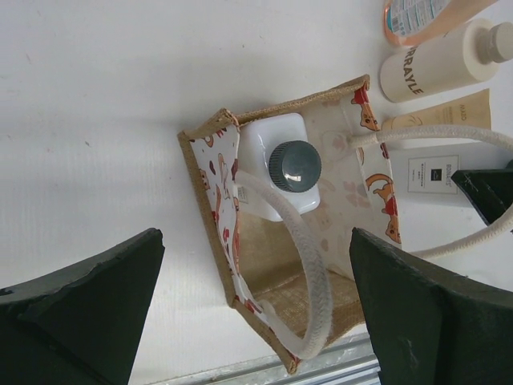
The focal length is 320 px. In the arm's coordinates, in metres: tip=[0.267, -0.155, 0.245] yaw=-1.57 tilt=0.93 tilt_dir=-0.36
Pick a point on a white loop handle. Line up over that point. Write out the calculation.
White loop handle: pixel (307, 348)
Spot straight below the gripper: (174, 205)
Error right in the image: about 0.021 m
Error up in the image: about -0.055 m
Image right, in the arm's axes = (cos(yaw), sin(yaw)) = (cos(-1.57), sin(-1.57)) = (0.001, -1.000)
Image up, in the arm's axes = (-sin(yaw), cos(yaw)) = (1.000, 0.001)
Move = error right * image right + error up * image up = 0.021 * (0.001, -1.000) + (-0.055) * (1.000, 0.001) = (-0.055, -0.021) m
Goal = tip + move = (0.267, -0.155) + (-0.055, -0.021) = (0.212, -0.176) m
Distance to move = sqrt((-0.055)^2 + (-0.021)^2) = 0.059 m
Lined up before the move (within 0.02 m)? 0.059 >= 0.02, so no
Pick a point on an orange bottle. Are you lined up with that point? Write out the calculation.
Orange bottle: pixel (412, 22)
Spot straight below the gripper: (174, 205)
Error right in the image: about 0.300 m
Error up in the image: about 0.240 m
Image right, in the arm's axes = (cos(yaw), sin(yaw)) = (cos(-1.57), sin(-1.57)) = (0.001, -1.000)
Image up, in the arm's axes = (-sin(yaw), cos(yaw)) = (1.000, 0.001)
Move = error right * image right + error up * image up = 0.300 * (0.001, -1.000) + 0.240 * (1.000, 0.001) = (0.240, -0.300) m
Goal = tip + move = (0.267, -0.155) + (0.240, -0.300) = (0.507, -0.455) m
Distance to move = sqrt(0.240^2 + (-0.300)^2) = 0.384 m
Lined up (within 0.02 m)? 0.384 >= 0.02, so no
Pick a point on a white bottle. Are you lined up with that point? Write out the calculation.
White bottle: pixel (462, 58)
Spot straight below the gripper: (174, 205)
Error right in the image: about 0.290 m
Error up in the image: about 0.164 m
Image right, in the arm's axes = (cos(yaw), sin(yaw)) = (cos(-1.57), sin(-1.57)) = (0.001, -1.000)
Image up, in the arm's axes = (-sin(yaw), cos(yaw)) = (1.000, 0.001)
Move = error right * image right + error up * image up = 0.290 * (0.001, -1.000) + 0.164 * (1.000, 0.001) = (0.164, -0.290) m
Goal = tip + move = (0.267, -0.155) + (0.164, -0.290) = (0.431, -0.445) m
Distance to move = sqrt(0.164^2 + (-0.290)^2) = 0.333 m
Lined up (within 0.02 m)? 0.333 >= 0.02, so no
